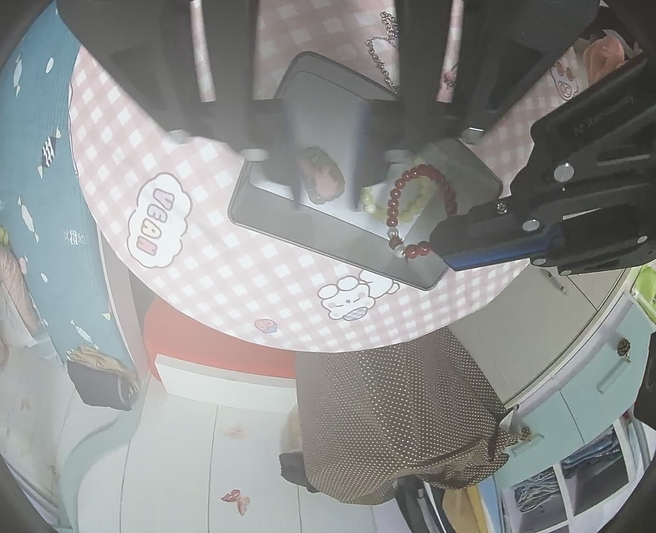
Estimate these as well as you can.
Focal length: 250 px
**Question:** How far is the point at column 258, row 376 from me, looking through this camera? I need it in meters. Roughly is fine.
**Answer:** 0.93 metres

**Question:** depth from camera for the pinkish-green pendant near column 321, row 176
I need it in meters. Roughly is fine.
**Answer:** 0.17 metres

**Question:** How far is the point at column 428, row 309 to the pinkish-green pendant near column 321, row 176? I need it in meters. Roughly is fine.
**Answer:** 0.21 metres

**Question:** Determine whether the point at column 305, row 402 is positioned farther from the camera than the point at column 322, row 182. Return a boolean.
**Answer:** True

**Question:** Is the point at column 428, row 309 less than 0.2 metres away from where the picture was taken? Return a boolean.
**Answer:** False

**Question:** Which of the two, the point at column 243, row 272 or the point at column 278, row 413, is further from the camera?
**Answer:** The point at column 278, row 413

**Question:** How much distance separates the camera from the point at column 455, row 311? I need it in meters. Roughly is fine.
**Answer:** 0.30 metres

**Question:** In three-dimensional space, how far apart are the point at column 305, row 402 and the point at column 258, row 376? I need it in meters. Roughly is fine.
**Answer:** 0.24 metres

